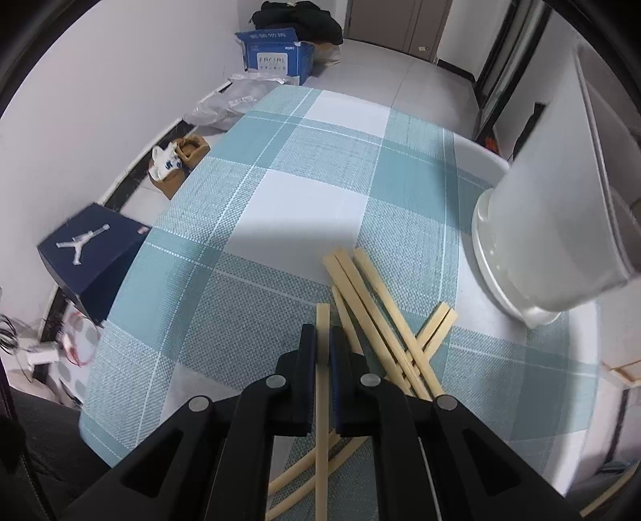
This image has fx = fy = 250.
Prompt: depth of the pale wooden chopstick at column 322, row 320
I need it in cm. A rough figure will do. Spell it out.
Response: twelve centimetres

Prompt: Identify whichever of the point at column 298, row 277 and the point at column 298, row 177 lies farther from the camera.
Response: the point at column 298, row 177

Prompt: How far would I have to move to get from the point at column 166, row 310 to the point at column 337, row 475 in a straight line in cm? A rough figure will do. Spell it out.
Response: thirteen centimetres

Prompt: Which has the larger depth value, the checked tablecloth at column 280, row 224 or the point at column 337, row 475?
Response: the checked tablecloth at column 280, row 224

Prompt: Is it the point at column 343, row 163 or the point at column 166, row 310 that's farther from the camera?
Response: the point at column 343, row 163

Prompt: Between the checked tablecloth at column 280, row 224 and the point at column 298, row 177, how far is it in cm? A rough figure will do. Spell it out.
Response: four centimetres

